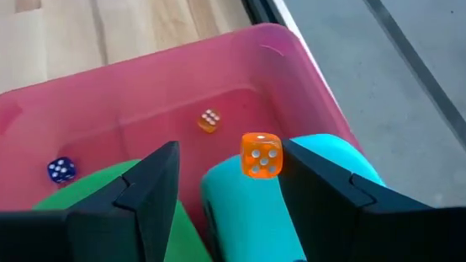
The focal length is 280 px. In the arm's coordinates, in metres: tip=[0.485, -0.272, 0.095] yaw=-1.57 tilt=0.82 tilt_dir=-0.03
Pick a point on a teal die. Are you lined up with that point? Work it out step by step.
Teal die: at (251, 211)
Where the gripper would land if it went straight down: (233, 156)
Error right in the picture ~ 0.008 m
Error up in the picture ~ -0.018 m
Picture right, in the arm's axes = (cos(yaw), sin(yaw)) = (cos(-1.57), sin(-1.57)) = (0.001, -1.000)
Picture up, in the arm's axes = (-sin(yaw), cos(yaw)) = (1.000, 0.001)
Move = error right * picture right + error up * picture up = 0.008 * (0.001, -1.000) + (-0.018) * (1.000, 0.001) = (-0.018, -0.008) m
Target = tip + move = (0.485, -0.272) + (-0.018, -0.008) = (0.467, -0.280) m
Length of the move = sqrt((-0.018)**2 + (-0.008)**2) = 0.01970 m
Lined up (within 0.02 m)? 0.01970 < 0.02, so yes
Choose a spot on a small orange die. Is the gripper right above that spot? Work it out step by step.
Small orange die: at (262, 155)
Where the gripper would land if it went straight down: (233, 156)
Error right in the picture ~ 0.009 m
Error up in the picture ~ -0.002 m
Picture right, in the arm's axes = (cos(yaw), sin(yaw)) = (cos(-1.57), sin(-1.57)) = (0.001, -1.000)
Picture up, in the arm's axes = (-sin(yaw), cos(yaw)) = (1.000, 0.001)
Move = error right * picture right + error up * picture up = 0.009 * (0.001, -1.000) + (-0.002) * (1.000, 0.001) = (-0.002, -0.009) m
Target = tip + move = (0.485, -0.272) + (-0.002, -0.009) = (0.483, -0.281) m
Length of the move = sqrt((-0.002)**2 + (-0.009)**2) = 0.009 m
Lined up (within 0.02 m)? 0.009 < 0.02, so yes
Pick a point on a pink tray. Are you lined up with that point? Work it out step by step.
Pink tray: at (150, 59)
Where the gripper would land if it went straight down: (233, 156)
Error right in the picture ~ -0.043 m
Error up in the picture ~ 0.066 m
Picture right, in the arm's axes = (cos(yaw), sin(yaw)) = (cos(-1.57), sin(-1.57)) = (0.001, -1.000)
Picture up, in the arm's axes = (-sin(yaw), cos(yaw)) = (1.000, 0.001)
Move = error right * picture right + error up * picture up = -0.043 * (0.001, -1.000) + 0.066 * (1.000, 0.001) = (0.066, 0.043) m
Target = tip + move = (0.485, -0.272) + (0.066, 0.043) = (0.551, -0.229) m
Length of the move = sqrt(0.066**2 + 0.043**2) = 0.079 m
Lined up (within 0.02 m)? 0.079 >= 0.02, so no
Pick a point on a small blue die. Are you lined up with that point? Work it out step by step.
Small blue die: at (61, 168)
Where the gripper would land if it went straight down: (233, 156)
Error right in the picture ~ -0.105 m
Error up in the picture ~ 0.014 m, ignoring height (the point only appears below the landing spot because of the viewpoint)
Picture right, in the arm's axes = (cos(yaw), sin(yaw)) = (cos(-1.57), sin(-1.57)) = (0.001, -1.000)
Picture up, in the arm's axes = (-sin(yaw), cos(yaw)) = (1.000, 0.001)
Move = error right * picture right + error up * picture up = -0.105 * (0.001, -1.000) + 0.014 * (1.000, 0.001) = (0.014, 0.105) m
Target = tip + move = (0.485, -0.272) + (0.014, 0.105) = (0.499, -0.167) m
Length of the move = sqrt(0.014**2 + 0.105**2) = 0.106 m
Lined up (within 0.02 m)? 0.106 >= 0.02, so no
